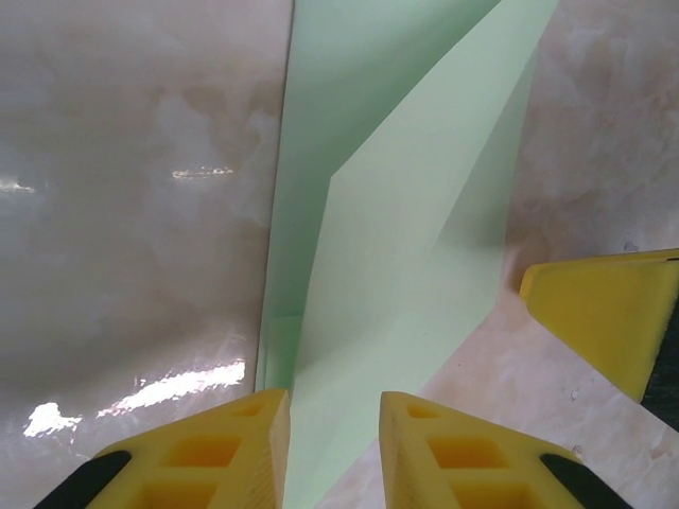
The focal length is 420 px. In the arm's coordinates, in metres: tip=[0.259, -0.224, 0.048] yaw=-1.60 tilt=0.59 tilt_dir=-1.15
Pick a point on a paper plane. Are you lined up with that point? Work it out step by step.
Paper plane: pixel (403, 233)
Where the gripper would land: (274, 351)
Offset right in the image ≈ 0.045 m
Offset up in the image ≈ 0.032 m
Image right, in the arm's axes = (cos(yaw), sin(yaw)) = (cos(-1.60), sin(-1.60)) = (-0.029, -1.000)
Image up, in the arm's axes = (-sin(yaw), cos(yaw)) = (1.000, -0.029)
Move = offset right × image right + offset up × image up = 0.045 × (-0.029, -1.000) + 0.032 × (1.000, -0.029) = (0.031, -0.046) m
Target = tip + move = (0.259, -0.224) + (0.031, -0.046) = (0.290, -0.270) m
Length of the move = √(0.031² + (-0.046)²) = 0.055 m
Lined up (within 0.02 m)? 0.055 ≥ 0.02, so no
